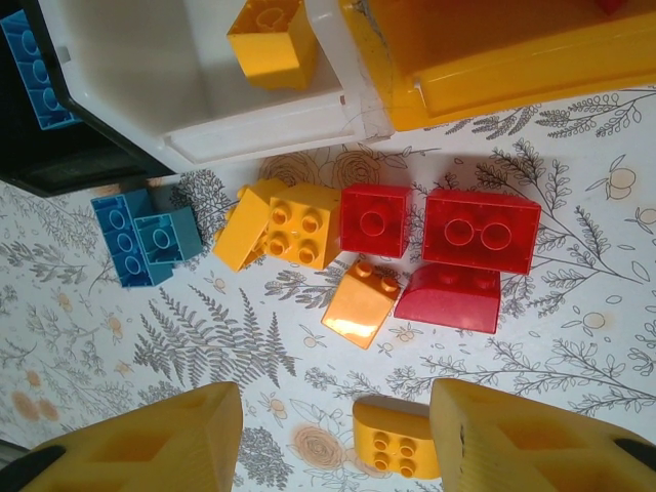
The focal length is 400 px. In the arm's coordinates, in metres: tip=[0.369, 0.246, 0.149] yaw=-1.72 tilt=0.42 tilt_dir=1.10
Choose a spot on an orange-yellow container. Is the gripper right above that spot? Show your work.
Orange-yellow container: pixel (492, 50)
Where the gripper would land: (422, 253)
Gap right in the image ≈ 0.025 m
Gap up in the image ≈ 0.084 m
Image right, in the arm's axes = (cos(yaw), sin(yaw)) = (cos(-1.72), sin(-1.72)) = (-0.149, -0.989)
Image up, in the arm's axes = (-sin(yaw), cos(yaw)) = (0.989, -0.149)
Move = gap right × image right + gap up × image up = 0.025 × (-0.149, -0.989) + 0.084 × (0.989, -0.149) = (0.079, -0.037) m
New position = tip + move = (0.369, 0.246) + (0.079, -0.037) = (0.448, 0.209) m
Distance to move = √(0.079² + (-0.037)²) = 0.087 m
Lined up (within 0.02 m)? 0.087 ≥ 0.02, so no
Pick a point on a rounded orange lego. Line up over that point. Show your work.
Rounded orange lego: pixel (394, 439)
Where the gripper would land: (422, 253)
Gap right in the image ≈ -0.011 m
Gap up in the image ≈ -0.122 m
Image right, in the arm's axes = (cos(yaw), sin(yaw)) = (cos(-1.72), sin(-1.72)) = (-0.149, -0.989)
Image up, in the arm's axes = (-sin(yaw), cos(yaw)) = (0.989, -0.149)
Move = gap right × image right + gap up × image up = -0.011 × (-0.149, -0.989) + (-0.122) × (0.989, -0.149) = (-0.119, 0.029) m
New position = tip + move = (0.369, 0.246) + (-0.119, 0.029) = (0.250, 0.275) m
Distance to move = √((-0.119)² + 0.029²) = 0.122 m
Already lined up (within 0.02 m)? 0.122 ≥ 0.02, so no
